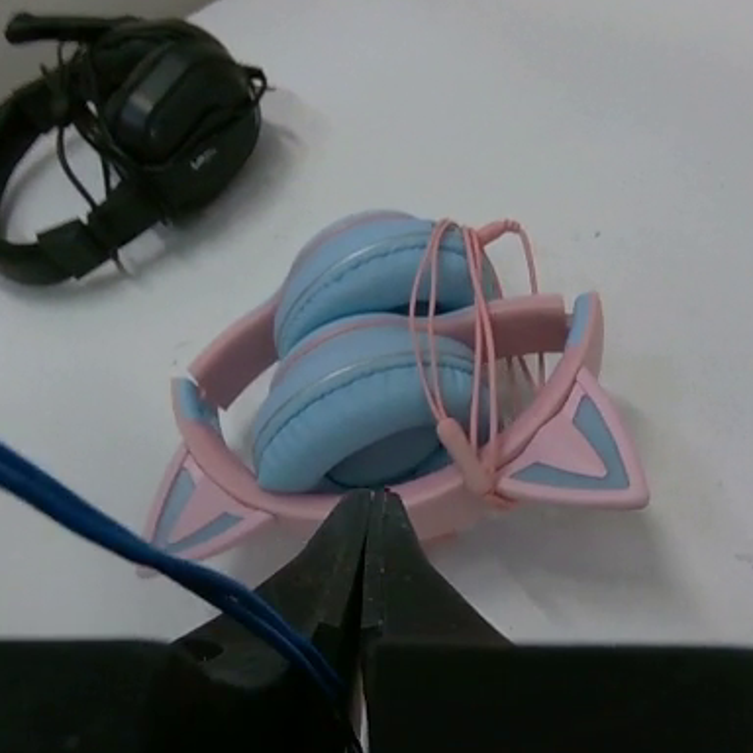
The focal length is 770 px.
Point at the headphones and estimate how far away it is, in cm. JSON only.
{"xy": [155, 95], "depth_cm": 38.2}
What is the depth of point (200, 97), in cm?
39.3
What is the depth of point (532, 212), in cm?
37.6
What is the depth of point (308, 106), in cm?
46.6
